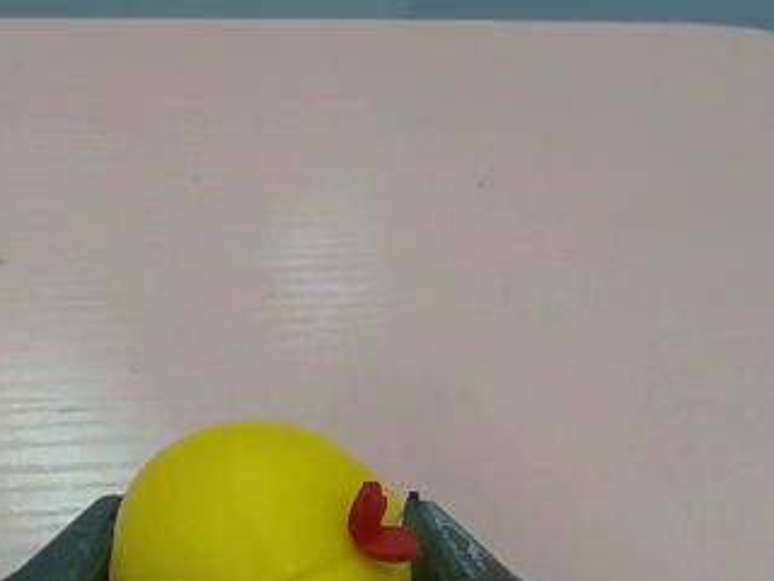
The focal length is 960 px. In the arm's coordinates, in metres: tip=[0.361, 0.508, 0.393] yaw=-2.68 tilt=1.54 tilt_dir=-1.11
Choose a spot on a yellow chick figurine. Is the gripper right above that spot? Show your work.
Yellow chick figurine: pixel (264, 553)
Where the gripper would land: (267, 541)
Offset right in the image ≈ -0.005 m
Offset up in the image ≈ -0.032 m
Image right, in the arm's axes = (cos(yaw), sin(yaw)) = (cos(-2.68), sin(-2.68)) = (-0.895, -0.445)
Image up, in the arm's axes = (-sin(yaw), cos(yaw)) = (0.445, -0.895)
Move = offset right * image right + offset up * image up = -0.005 * (-0.895, -0.445) + (-0.032) * (0.445, -0.895) = (-0.010, 0.031) m
New position = tip + move = (0.361, 0.508) + (-0.010, 0.031) = (0.351, 0.539) m
Distance to move = sqrt((-0.010)^2 + 0.031^2) = 0.033 m
Lined up (within 0.02 m)? 0.033 >= 0.02, so no
